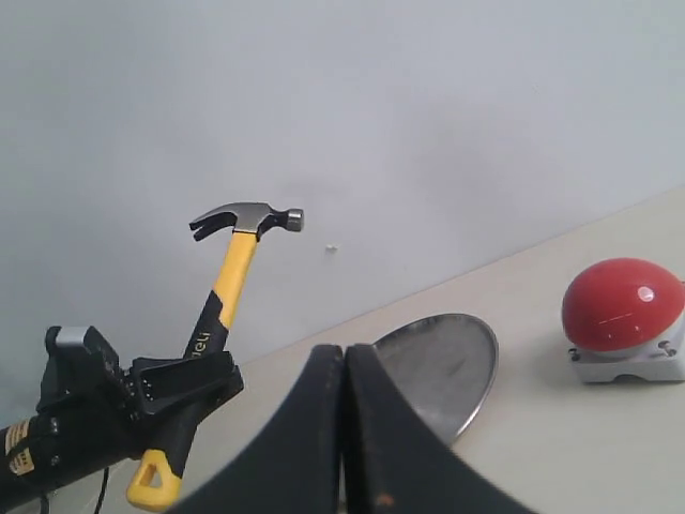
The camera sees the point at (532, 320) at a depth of 21.8 in.
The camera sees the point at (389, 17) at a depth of 23.2 in.
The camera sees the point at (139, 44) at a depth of 26.8 in.
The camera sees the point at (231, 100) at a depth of 27.0 in.
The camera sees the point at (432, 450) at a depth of 3.0 in.
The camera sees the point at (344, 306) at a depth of 32.0 in.
